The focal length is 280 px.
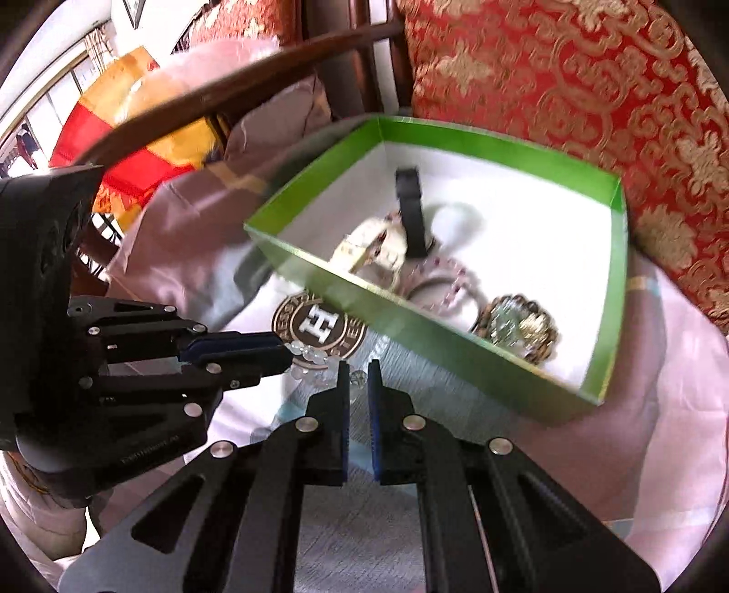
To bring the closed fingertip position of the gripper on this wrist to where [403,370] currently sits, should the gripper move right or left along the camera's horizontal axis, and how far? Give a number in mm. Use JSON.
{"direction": "right", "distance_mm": 30}

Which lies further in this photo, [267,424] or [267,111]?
[267,111]

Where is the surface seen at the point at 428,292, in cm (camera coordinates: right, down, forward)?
(5.7, -0.5, 22.7)

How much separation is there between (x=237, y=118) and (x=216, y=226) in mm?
114

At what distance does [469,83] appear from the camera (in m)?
0.187

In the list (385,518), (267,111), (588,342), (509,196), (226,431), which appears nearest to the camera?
(385,518)

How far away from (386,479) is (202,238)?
27.9 centimetres

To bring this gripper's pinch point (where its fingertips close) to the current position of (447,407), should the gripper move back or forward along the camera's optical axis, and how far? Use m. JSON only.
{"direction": "forward", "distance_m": 0.046}

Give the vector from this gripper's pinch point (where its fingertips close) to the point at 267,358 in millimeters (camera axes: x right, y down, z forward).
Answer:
(-50, -5, 10)

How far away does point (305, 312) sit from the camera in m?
0.245

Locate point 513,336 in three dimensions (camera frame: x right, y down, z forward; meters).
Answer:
(0.110, 0.027, 0.179)

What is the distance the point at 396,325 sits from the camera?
0.176m

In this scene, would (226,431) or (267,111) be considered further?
(267,111)

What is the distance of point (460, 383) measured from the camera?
0.182 m

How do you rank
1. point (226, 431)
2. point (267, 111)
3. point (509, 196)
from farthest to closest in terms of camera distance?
point (509, 196)
point (267, 111)
point (226, 431)

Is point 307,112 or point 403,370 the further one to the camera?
point 307,112

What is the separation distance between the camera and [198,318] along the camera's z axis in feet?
0.839

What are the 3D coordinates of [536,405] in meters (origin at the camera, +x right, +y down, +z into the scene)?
(0.103, 0.062, 0.132)

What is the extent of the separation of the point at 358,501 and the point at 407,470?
0.121 m

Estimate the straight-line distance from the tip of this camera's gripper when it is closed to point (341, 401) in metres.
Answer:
0.033

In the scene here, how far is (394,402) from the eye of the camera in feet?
0.313

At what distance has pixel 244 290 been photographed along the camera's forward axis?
0.268 m

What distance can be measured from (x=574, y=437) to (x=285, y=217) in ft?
0.995

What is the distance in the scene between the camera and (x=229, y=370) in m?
0.119

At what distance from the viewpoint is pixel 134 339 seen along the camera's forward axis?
0.343 feet

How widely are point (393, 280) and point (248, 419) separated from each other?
0.163 meters

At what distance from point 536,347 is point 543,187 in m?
0.162
